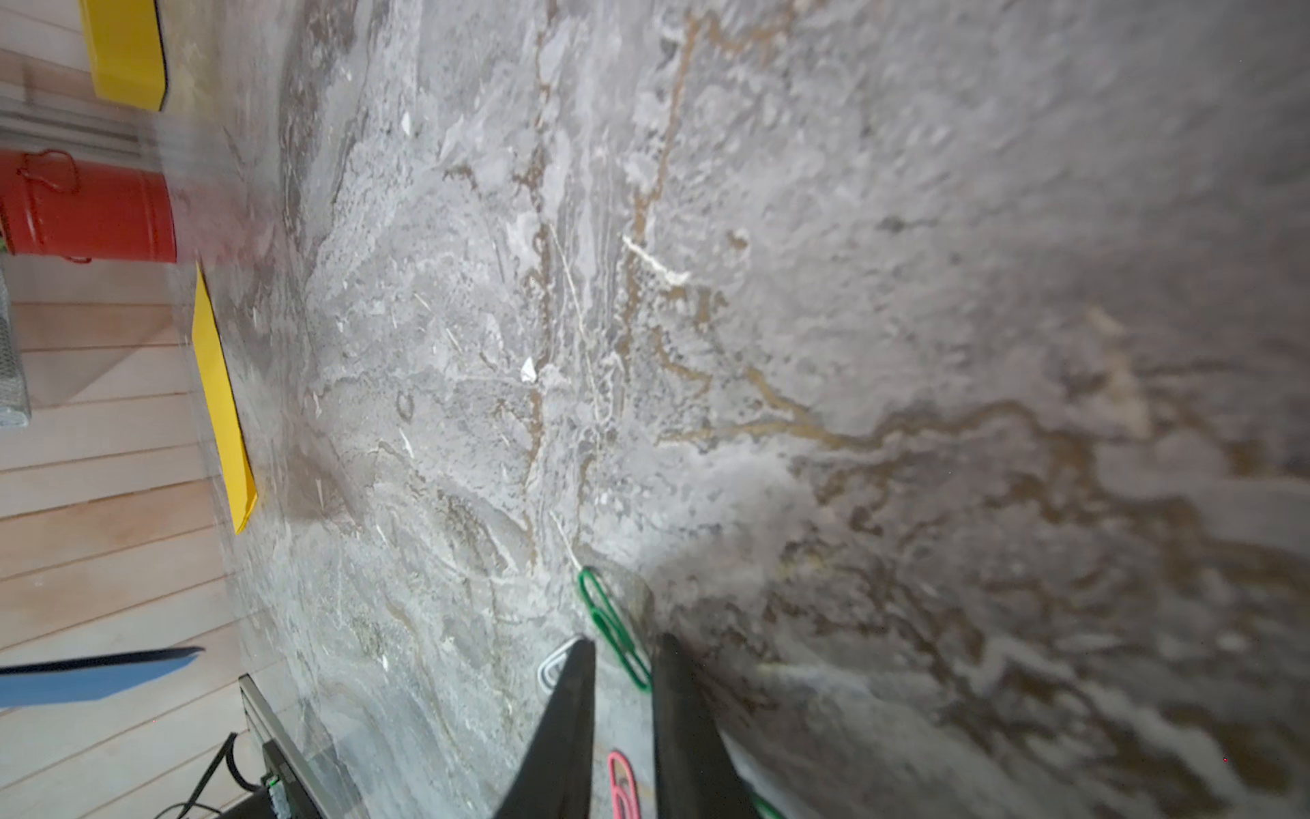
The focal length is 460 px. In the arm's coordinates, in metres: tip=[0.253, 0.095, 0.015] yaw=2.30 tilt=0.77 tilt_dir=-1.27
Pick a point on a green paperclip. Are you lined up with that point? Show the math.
Green paperclip: pixel (614, 626)
Spot straight below the gripper: (653, 646)
Error right in the image ≈ -0.011 m
Error up in the image ≈ -0.001 m
Image right, in the arm's axes = (cos(yaw), sin(yaw)) = (cos(2.30), sin(2.30)) = (-0.666, 0.746)
Image up, in the arm's axes = (-sin(yaw), cos(yaw)) = (-0.746, -0.666)
Move = error right × image right + error up × image up = -0.011 × (-0.666, 0.746) + (-0.001) × (-0.746, -0.666) = (0.008, -0.008) m
Target = tip + move = (0.253, 0.095) + (0.008, -0.008) = (0.261, 0.087) m
Distance to move = √(0.008² + (-0.008)²) = 0.011 m
Lined up (within 0.02 m)? 0.011 < 0.02, so yes
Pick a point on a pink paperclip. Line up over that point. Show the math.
Pink paperclip: pixel (622, 779)
Spot straight below the gripper: (653, 646)
Error right in the image ≈ -0.009 m
Error up in the image ≈ -0.039 m
Image right, in the arm's axes = (cos(yaw), sin(yaw)) = (cos(2.30), sin(2.30)) = (-0.666, 0.746)
Image up, in the arm's axes = (-sin(yaw), cos(yaw)) = (-0.746, -0.666)
Move = error right × image right + error up × image up = -0.009 × (-0.666, 0.746) + (-0.039) × (-0.746, -0.666) = (0.035, 0.019) m
Target = tip + move = (0.253, 0.095) + (0.035, 0.019) = (0.288, 0.114) m
Distance to move = √(0.035² + 0.019²) = 0.040 m
Lined up before the move (within 0.02 m)? 0.040 ≥ 0.02, so no
